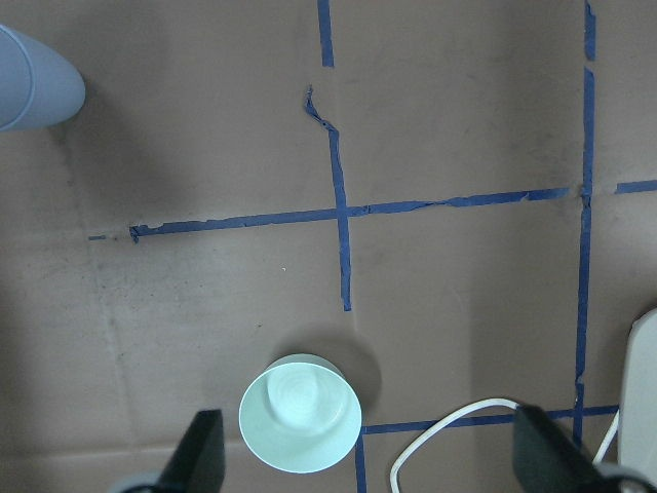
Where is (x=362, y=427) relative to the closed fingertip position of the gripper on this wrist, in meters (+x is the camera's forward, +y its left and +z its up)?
(0.350, -0.019, -0.138)

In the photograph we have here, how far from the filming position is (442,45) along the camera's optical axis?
427 millimetres

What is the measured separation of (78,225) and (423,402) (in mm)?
394

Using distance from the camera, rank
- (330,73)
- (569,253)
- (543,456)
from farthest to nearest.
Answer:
(569,253) → (330,73) → (543,456)

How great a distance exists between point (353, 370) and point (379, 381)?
1.19 inches

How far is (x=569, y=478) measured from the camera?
0.365 feet

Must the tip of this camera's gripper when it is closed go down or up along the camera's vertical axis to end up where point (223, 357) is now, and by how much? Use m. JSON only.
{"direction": "down", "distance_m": 0.059}

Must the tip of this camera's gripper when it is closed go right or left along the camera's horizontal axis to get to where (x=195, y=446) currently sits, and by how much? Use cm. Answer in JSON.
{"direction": "left", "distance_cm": 4.6}

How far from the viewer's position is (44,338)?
48.8 centimetres

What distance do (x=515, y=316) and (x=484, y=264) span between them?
0.07 metres

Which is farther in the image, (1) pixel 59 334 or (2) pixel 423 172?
(1) pixel 59 334

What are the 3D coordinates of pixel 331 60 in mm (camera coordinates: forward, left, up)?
(429, 3, 166)

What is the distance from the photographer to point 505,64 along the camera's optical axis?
0.43m

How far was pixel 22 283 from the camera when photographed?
475mm

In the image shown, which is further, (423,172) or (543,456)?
(423,172)

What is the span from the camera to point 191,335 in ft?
1.60

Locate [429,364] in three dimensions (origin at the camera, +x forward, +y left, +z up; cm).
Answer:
(49.5, -9.9, -12.6)

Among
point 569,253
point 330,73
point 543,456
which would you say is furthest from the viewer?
point 569,253

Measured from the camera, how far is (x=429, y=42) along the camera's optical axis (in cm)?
42.6

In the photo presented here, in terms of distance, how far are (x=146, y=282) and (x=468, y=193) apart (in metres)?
0.33

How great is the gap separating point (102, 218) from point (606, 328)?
1.701 ft

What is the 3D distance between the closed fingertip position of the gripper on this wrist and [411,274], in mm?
323

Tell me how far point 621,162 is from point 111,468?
0.62 m

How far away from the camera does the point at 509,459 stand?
52.1 cm

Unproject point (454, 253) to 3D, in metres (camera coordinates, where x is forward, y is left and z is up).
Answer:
(0.470, -0.118, -0.010)

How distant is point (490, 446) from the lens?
1.695ft
